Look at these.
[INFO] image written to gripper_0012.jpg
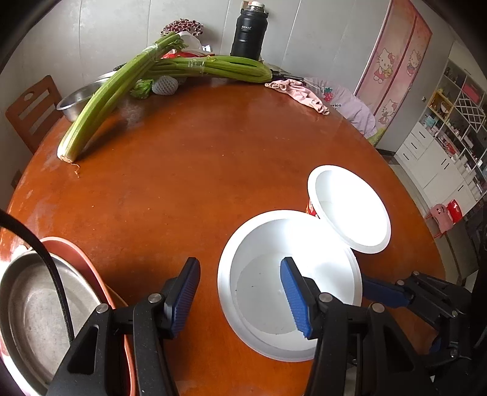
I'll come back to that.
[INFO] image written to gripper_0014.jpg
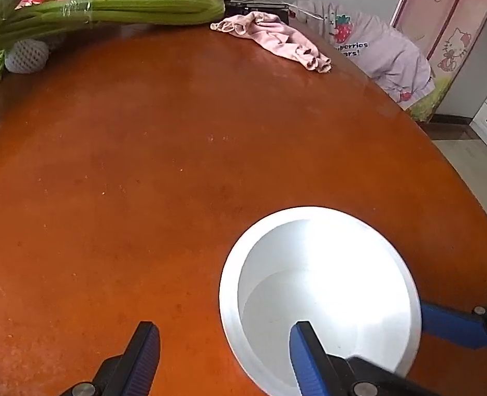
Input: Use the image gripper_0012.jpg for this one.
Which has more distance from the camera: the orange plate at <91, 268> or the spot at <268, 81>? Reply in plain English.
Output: It would be the spot at <268, 81>.
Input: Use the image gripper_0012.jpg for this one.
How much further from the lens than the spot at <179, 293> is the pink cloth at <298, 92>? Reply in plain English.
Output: Roughly 34.6 centimetres.
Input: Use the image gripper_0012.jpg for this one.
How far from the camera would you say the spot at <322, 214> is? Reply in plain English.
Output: That's 14.7 centimetres.
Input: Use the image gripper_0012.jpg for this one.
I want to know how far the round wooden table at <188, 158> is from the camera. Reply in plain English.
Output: The round wooden table at <188, 158> sits about 23.6 centimetres away.
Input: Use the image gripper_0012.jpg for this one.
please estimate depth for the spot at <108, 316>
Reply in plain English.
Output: Its depth is about 6.0 centimetres.
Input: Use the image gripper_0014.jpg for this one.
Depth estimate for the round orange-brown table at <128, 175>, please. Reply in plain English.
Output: 24.3 centimetres from the camera.
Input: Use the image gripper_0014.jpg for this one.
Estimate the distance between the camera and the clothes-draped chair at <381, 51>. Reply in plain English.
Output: Around 102.5 centimetres.
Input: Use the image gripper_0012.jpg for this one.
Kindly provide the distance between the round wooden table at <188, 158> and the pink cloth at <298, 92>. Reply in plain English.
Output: Estimated: 40.4 centimetres.
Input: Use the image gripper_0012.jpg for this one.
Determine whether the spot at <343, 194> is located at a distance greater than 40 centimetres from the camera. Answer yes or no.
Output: no
